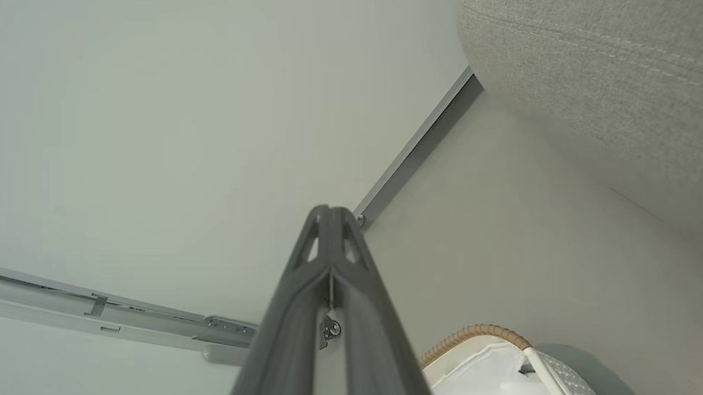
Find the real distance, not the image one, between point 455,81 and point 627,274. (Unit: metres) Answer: 0.412 m
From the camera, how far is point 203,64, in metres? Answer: 0.538 m
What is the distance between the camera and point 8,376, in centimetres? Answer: 51.2 cm
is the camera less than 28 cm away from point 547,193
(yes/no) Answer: no
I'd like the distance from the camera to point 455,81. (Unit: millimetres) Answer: 678 mm
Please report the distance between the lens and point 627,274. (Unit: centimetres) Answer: 43.3 cm
